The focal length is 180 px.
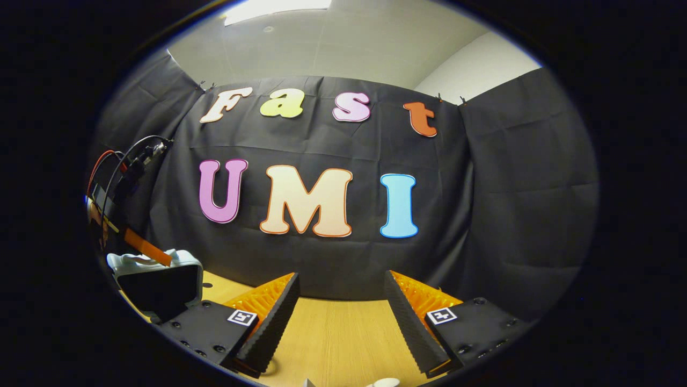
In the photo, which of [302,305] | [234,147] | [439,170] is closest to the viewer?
[302,305]

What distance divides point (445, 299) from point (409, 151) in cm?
77.8

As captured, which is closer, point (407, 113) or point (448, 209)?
point (448, 209)

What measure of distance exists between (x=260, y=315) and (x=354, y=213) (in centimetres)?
59.9

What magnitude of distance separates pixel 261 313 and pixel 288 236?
578 millimetres

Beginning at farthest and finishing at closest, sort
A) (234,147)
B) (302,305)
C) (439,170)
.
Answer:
(439,170) > (234,147) > (302,305)

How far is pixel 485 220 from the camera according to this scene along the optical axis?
646mm

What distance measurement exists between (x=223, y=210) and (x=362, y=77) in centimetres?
257.2

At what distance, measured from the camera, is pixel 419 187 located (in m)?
0.71

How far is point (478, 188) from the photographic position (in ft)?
2.39

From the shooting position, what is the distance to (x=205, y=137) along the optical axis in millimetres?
630

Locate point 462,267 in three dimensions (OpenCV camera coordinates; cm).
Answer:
(65.7, 43.5, 69.5)

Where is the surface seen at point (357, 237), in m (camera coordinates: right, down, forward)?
(0.055, 0.174, 0.649)

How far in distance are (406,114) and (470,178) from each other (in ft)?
1.78

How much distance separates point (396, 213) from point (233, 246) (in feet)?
2.30

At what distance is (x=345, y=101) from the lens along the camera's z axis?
0.77 metres

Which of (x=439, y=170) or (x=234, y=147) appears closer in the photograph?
(x=234, y=147)

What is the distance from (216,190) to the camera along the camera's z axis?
23.60 inches

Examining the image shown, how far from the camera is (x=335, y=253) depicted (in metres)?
0.63

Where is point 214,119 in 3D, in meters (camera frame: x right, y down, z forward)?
(-0.727, -0.505, 0.659)

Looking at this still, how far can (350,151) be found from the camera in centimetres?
71.6

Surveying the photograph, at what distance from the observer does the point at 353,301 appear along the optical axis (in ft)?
2.04

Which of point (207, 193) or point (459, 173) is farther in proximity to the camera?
point (459, 173)
